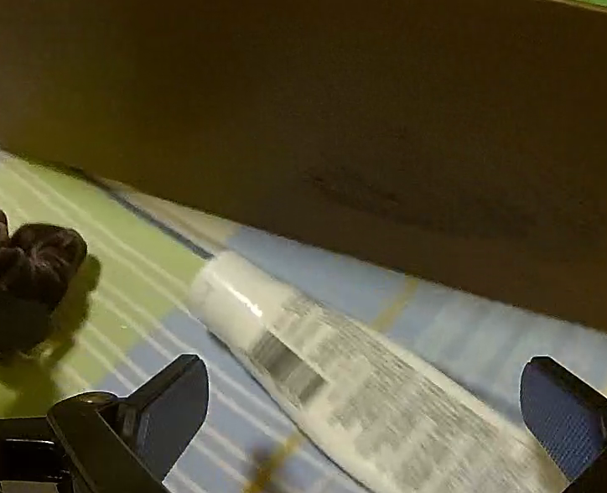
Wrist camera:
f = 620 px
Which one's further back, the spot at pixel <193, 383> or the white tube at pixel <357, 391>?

the white tube at pixel <357, 391>

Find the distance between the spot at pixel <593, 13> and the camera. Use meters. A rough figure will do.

approx. 0.11 meters

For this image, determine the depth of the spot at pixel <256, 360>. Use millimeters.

approx. 190 millimeters

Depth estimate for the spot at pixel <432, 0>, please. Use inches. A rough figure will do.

approx. 5 inches

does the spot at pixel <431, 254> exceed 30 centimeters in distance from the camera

no

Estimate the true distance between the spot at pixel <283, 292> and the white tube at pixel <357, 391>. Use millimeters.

approx. 39 millimeters

